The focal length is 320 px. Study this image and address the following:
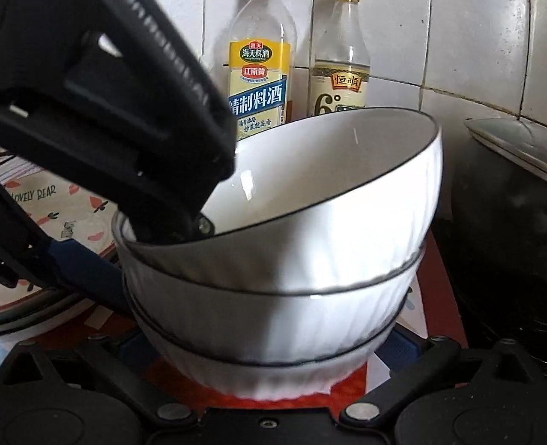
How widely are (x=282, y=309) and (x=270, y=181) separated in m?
0.087

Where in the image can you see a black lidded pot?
(538,225)

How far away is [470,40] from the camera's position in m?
0.287

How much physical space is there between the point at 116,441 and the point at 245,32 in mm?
398

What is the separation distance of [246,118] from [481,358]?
12.91 inches

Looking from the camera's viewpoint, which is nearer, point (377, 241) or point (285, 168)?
point (377, 241)

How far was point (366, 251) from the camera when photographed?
2.56 inches

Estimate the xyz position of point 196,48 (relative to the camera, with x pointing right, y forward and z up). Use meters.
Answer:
(-0.103, 0.380, 0.241)

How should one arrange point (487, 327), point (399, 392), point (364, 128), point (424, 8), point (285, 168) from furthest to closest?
1. point (424, 8)
2. point (487, 327)
3. point (285, 168)
4. point (364, 128)
5. point (399, 392)

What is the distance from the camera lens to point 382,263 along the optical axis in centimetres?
6.9

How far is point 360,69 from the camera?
0.969 feet

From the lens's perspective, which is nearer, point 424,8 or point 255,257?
point 255,257

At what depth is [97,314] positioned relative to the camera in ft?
0.508

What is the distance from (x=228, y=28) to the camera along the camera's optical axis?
1.176ft

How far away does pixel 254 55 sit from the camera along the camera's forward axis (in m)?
0.310

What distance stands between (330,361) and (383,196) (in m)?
0.046

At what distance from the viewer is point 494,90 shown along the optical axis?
305 millimetres

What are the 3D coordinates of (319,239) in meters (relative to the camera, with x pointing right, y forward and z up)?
(0.009, 0.061, -0.003)
